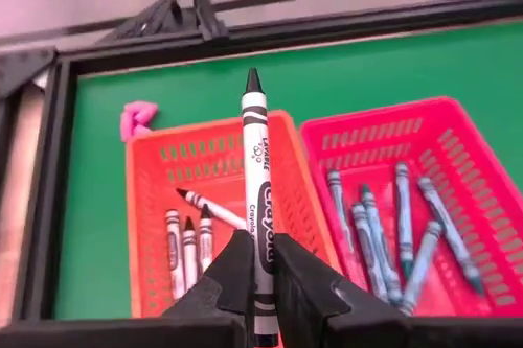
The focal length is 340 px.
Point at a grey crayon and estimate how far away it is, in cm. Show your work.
Position in the image: (255, 157)
Edges: (251, 68), (266, 347)
Apparent span = sqrt((266 - 251)**2 + (347 - 68)**2) = 279 px
Actual span ~ 8.9 cm
Distance = focal length * actual span / apparent span = 340 * 8.9 / 279 = 10.8 cm
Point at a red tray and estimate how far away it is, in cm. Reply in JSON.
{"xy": [417, 188], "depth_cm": 26.5}
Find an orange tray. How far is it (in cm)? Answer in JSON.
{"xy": [209, 157], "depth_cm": 25.5}
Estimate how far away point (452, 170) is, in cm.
24.2
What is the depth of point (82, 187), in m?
0.286
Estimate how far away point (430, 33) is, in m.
0.340
